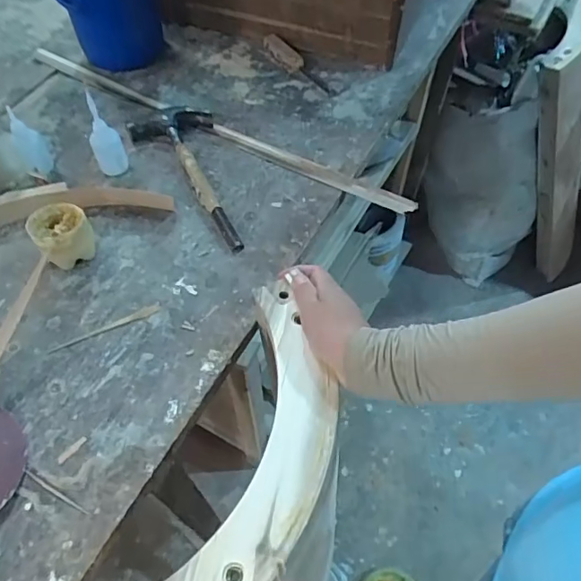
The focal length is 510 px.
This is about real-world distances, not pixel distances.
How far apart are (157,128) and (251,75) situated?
0.176 m

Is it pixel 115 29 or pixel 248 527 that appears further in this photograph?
pixel 115 29

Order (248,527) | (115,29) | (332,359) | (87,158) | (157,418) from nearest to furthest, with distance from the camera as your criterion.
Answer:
(248,527) → (332,359) → (157,418) → (87,158) → (115,29)

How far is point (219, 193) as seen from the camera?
0.604 meters

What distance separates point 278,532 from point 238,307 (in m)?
0.226

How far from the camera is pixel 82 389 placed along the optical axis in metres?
0.470

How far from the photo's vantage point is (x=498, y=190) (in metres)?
1.327

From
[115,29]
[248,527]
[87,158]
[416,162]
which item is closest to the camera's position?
[248,527]

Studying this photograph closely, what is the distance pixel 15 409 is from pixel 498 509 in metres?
1.102

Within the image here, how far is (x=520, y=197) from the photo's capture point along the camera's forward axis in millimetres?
1335

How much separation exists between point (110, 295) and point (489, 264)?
1.243m

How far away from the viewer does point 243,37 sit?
0.778 metres

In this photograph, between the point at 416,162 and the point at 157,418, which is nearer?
the point at 157,418

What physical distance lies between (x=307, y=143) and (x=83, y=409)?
0.408m

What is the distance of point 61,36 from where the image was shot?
2.618ft

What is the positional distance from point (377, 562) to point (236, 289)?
0.894 metres

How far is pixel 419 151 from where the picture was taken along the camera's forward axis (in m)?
1.247

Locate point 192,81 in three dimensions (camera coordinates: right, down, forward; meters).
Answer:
(-0.139, -0.296, 0.721)

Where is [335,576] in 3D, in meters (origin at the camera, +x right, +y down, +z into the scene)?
(0.086, 0.545, 0.970)

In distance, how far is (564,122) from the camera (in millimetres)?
1184

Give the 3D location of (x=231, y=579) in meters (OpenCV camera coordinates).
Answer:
(-0.039, 0.191, 0.337)

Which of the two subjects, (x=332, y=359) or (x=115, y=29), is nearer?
(x=332, y=359)

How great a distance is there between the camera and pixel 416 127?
45.95 inches
